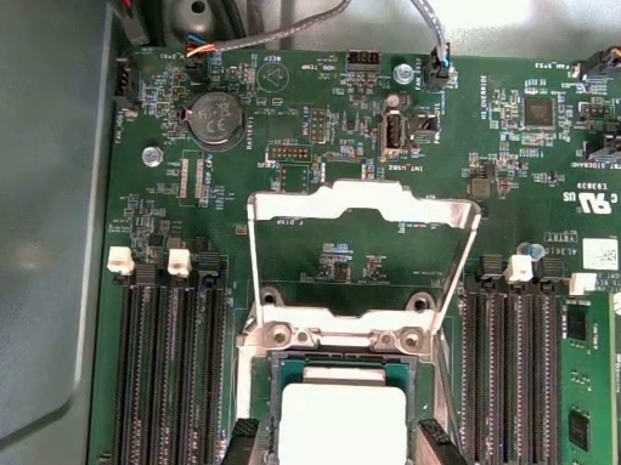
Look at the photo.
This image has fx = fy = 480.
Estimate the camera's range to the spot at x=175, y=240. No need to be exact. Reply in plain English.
Approximately 7 inches.

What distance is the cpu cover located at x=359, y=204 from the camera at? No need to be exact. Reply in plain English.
Approximately 5 inches.

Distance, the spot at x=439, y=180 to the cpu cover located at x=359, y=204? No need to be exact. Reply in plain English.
3 inches

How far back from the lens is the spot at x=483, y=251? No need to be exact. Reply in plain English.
Around 7 inches.

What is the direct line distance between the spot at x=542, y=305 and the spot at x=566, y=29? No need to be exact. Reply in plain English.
Approximately 5 inches.

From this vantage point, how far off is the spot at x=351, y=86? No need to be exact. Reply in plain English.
Around 7 inches.

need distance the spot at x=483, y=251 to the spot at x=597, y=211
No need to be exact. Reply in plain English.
2 inches or so.

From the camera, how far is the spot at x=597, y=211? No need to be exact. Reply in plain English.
It's about 7 inches away.

